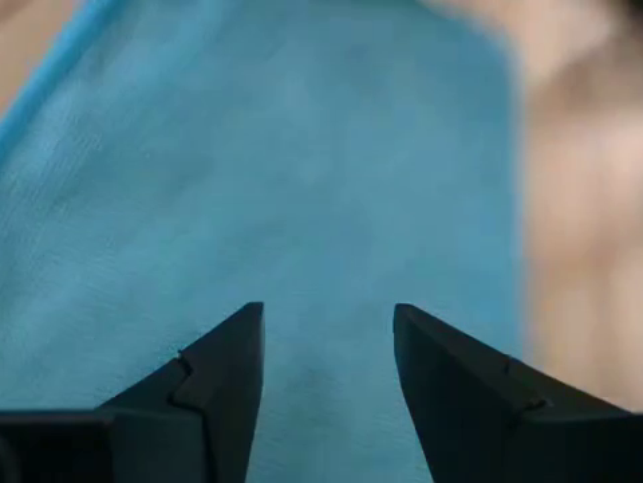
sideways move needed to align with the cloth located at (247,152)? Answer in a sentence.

Laterally, the cloth lies away from the gripper tips by 1.0 inches left.

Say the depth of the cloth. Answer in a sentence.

The cloth lies at roughly 6.2 inches from the camera.

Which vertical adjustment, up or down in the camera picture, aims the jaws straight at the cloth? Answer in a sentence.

For pointing at the cloth, the required shift in the wrist image is up.

